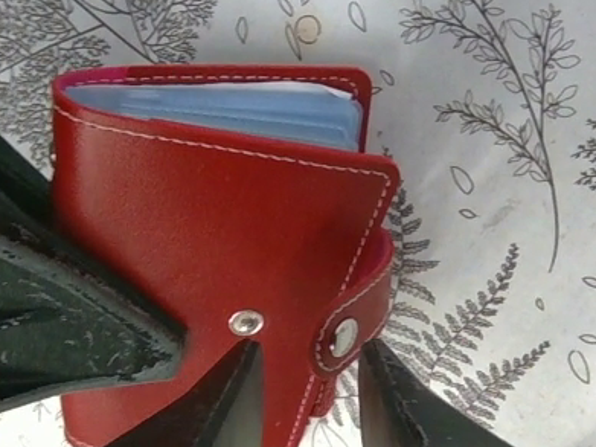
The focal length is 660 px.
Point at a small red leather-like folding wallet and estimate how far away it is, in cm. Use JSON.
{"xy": [232, 218], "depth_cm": 15.0}
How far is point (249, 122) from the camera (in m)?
0.146
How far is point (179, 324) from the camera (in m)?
0.166
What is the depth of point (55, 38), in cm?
20.4
